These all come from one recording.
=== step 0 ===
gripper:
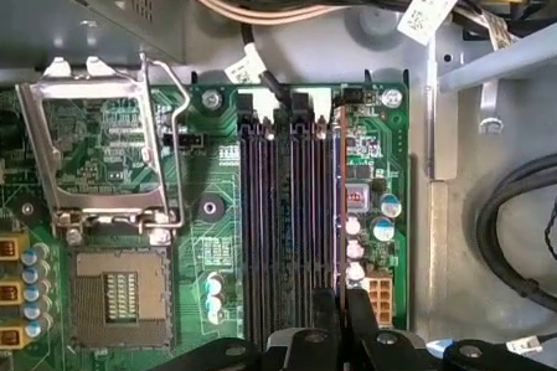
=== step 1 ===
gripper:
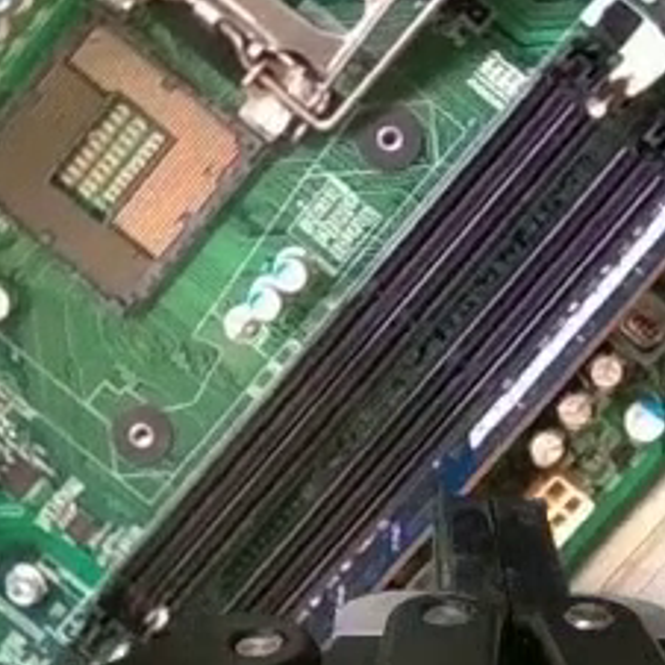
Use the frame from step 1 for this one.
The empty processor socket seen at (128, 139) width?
~1.6 inches
